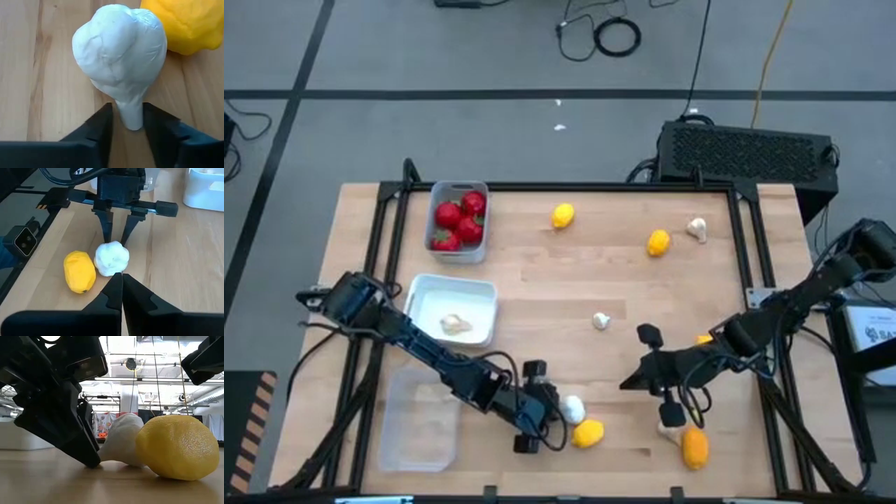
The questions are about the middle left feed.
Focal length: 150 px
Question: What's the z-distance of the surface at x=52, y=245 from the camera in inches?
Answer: approximately 12.3 inches

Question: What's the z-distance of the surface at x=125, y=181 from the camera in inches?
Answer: approximately 7.5 inches

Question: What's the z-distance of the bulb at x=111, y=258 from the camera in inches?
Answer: approximately 9.0 inches

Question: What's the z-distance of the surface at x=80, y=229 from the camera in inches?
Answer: approximately 13.3 inches

